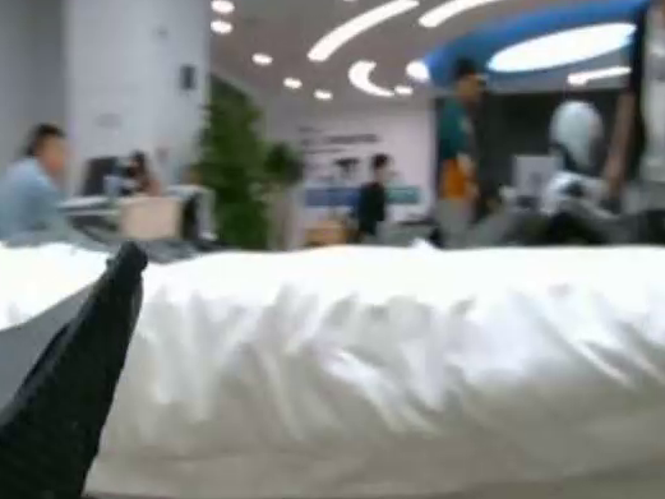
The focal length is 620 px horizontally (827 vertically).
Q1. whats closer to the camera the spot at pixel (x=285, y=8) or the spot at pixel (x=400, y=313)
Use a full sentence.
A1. Of the spot at pixel (x=285, y=8) and the spot at pixel (x=400, y=313), nearest the camera position is the spot at pixel (x=400, y=313).

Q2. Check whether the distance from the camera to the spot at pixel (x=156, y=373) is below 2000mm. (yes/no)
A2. yes

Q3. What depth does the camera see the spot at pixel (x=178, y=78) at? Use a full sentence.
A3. Along the camera's viewing axis, the spot at pixel (x=178, y=78) is 5355mm out.

